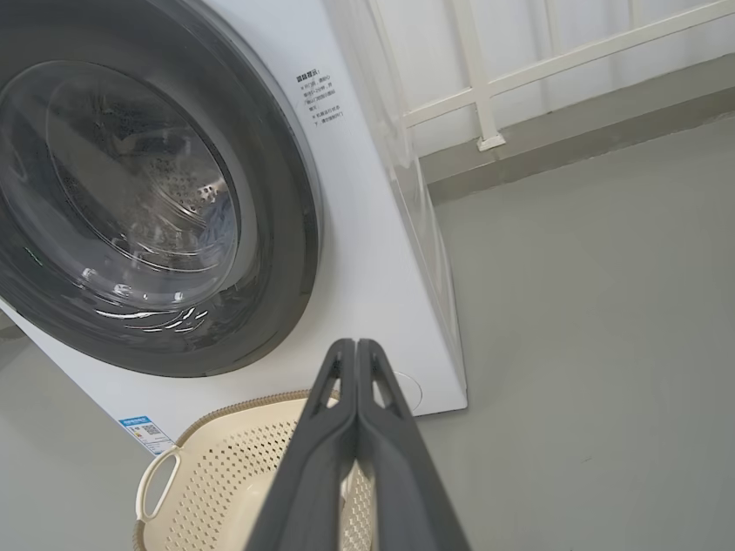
The camera is separated from pixel (180, 68) by 34.3 centimetres.
The camera is separated from pixel (47, 161) by 47.3 centimetres.
The camera is separated from pixel (672, 211) by 80.6 centimetres.
